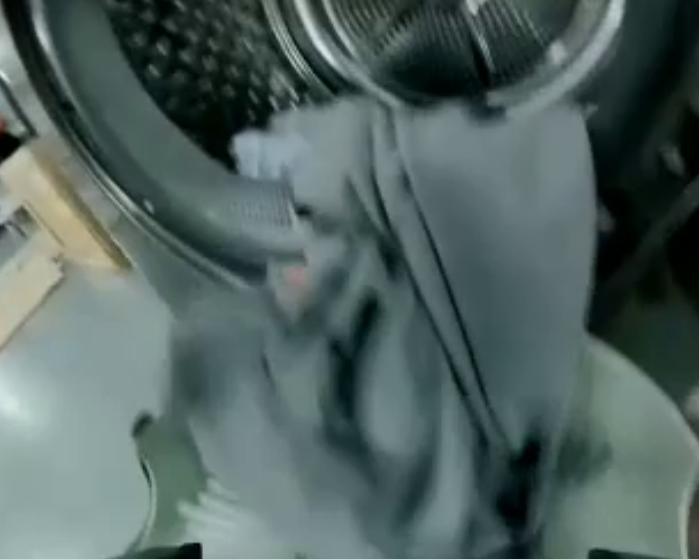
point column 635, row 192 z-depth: 14.1 centimeters
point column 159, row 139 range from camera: 32.5 centimeters
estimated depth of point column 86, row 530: 44.0 centimeters
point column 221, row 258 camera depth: 33.7 centimeters
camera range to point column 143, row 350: 74.1 centimeters
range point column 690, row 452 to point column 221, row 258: 37.9 centimeters
